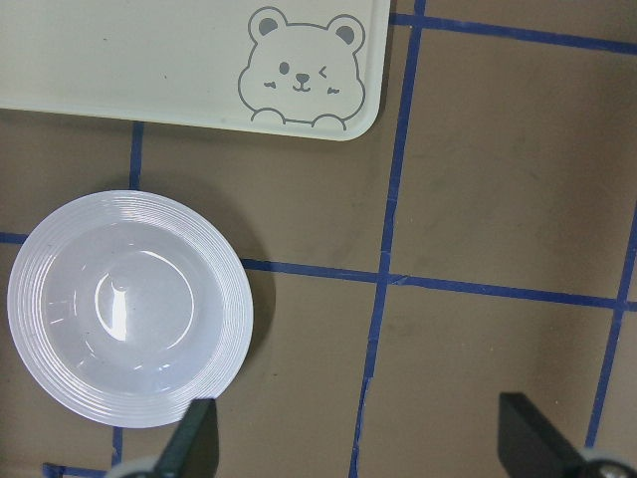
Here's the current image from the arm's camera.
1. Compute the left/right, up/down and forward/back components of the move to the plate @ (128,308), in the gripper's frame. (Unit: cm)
19.8cm left, 4.0cm down, 28.3cm forward
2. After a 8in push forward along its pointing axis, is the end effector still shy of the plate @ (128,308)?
yes
